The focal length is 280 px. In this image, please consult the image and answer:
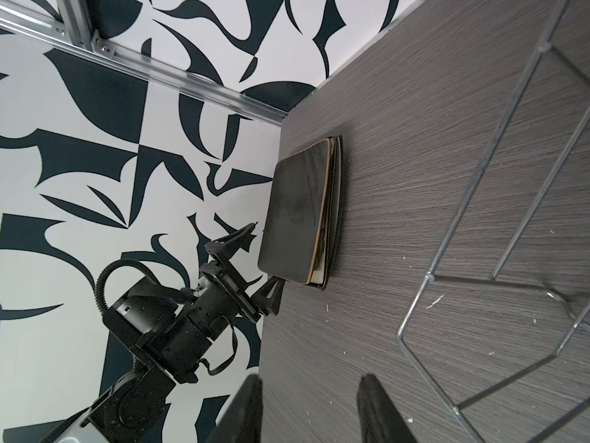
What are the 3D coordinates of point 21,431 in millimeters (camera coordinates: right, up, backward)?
(-461, -334, -502)

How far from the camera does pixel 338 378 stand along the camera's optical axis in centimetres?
38.7

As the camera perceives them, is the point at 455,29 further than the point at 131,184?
No

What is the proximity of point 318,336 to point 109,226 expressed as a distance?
44.9cm

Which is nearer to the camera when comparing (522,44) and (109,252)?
(522,44)

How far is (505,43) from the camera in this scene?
250 mm

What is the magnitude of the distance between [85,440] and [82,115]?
1.682ft

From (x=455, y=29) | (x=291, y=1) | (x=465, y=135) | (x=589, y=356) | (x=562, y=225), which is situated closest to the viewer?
(x=589, y=356)

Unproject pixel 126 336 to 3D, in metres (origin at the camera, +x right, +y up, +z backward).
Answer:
(-0.201, -0.130, -0.352)

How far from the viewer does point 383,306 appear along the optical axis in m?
0.334

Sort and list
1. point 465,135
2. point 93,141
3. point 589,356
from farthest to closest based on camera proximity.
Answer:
point 93,141 > point 465,135 > point 589,356

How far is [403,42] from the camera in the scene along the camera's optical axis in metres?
0.367

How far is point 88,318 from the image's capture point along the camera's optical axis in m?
0.554

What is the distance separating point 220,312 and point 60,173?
1.339 ft

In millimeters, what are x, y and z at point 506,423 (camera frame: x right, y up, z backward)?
(164, -146, -207)

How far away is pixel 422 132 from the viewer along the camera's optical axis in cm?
31.9

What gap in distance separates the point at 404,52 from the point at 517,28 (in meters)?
0.138

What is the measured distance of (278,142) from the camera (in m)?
0.761

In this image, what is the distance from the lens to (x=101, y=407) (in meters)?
0.320

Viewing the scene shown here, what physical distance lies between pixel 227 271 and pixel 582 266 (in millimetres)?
367

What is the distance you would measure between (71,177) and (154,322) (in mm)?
364

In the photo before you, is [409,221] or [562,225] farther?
[409,221]

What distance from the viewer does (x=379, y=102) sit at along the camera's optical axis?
391mm
